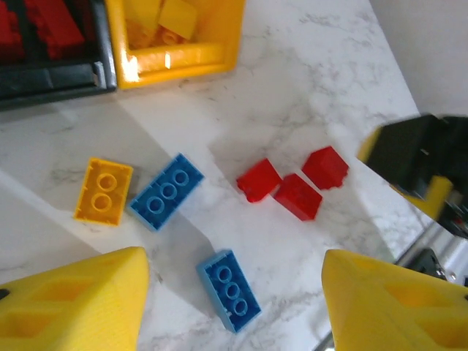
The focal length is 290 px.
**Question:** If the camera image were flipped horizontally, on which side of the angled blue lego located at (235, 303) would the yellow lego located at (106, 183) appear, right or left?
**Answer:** Right.

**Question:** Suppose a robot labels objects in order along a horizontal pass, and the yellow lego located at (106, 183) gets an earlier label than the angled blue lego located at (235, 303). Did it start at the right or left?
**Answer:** Left.

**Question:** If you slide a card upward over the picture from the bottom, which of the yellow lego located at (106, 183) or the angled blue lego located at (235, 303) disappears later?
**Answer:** The yellow lego.

